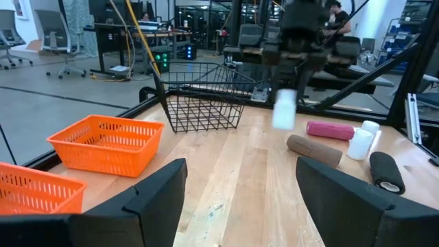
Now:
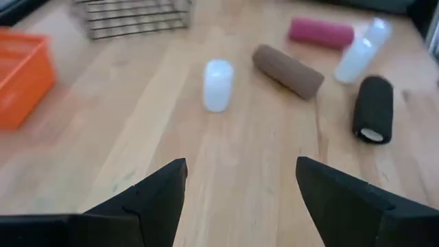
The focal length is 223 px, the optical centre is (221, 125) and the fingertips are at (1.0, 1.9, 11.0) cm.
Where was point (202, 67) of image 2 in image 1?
[252, 148]
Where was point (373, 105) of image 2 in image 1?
[383, 167]
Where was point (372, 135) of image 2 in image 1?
[390, 187]
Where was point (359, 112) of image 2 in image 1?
[374, 171]
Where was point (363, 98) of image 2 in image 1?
[374, 164]
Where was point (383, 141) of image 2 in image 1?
[400, 191]
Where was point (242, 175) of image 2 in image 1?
[300, 210]
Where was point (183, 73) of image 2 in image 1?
[240, 151]
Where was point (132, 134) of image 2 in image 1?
[215, 183]
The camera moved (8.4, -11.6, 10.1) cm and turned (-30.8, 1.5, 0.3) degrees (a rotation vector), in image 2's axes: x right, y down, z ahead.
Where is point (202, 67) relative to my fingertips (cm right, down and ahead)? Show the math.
In image 1: (252, 148)
Lens distortion: small
Without the rotation = (252, 148) rotated by (30.8, -1.5, -0.3) degrees = (248, 21)
Parallax in x = 248 − 202 = 46 px
Pixels from centre = 248 − 221 = 27 px
Depth = (focal length × move right − pixels from centre × move ahead) ÷ parallax = (223 × 8.4 − 27 × 10.1) ÷ 46 = (1873.2 − 272.7) ÷ 46 = 1600.5 ÷ 46 = 34.8 cm
Right of the camera = (x − centre x) × depth ÷ focal length = (202 − 221) × 34.8 ÷ 223 = -3.0 cm
Down from the camera = (y − centre y) × depth ÷ focal length = (67 − 125) × 34.8 ÷ 223 = -9.1 cm
From the fingertips = (right, down, depth) − fingertips = (-3.0, -9.1, 34.8) − (1.0, 1.9, 11.0) = (-4.0, -11.0, 23.8) cm
Would closing now pinch that exact spot? no
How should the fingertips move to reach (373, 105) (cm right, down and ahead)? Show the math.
In image 1: (383, 167)
Lens distortion: small
Without the rotation = (383, 167) rotated by (30.8, -1.5, -0.3) degrees = (381, 43)
Parallax in y = 43 − 105 = -62 px
Pixels from centre = 43 − 125 = -82 px
Depth = (focal length × move down − pixels from centre × move ahead) ÷ parallax = (223 × (-11.6) − (-82) × 10.1) ÷ (-62) = (-2586.8 − (-828.2)) ÷ (-62) = -1758.6 ÷ (-62) = 28.4 cm
Right of the camera ≈ 19.6 cm
Down from the camera ≈ -2.6 cm
From the fingertips = (right, down, depth) − fingertips = (19.6, -2.6, 28.4) − (1.0, 1.9, 11.0) = (18.6, -4.5, 17.4) cm
Would closing now pinch that exact spot? no
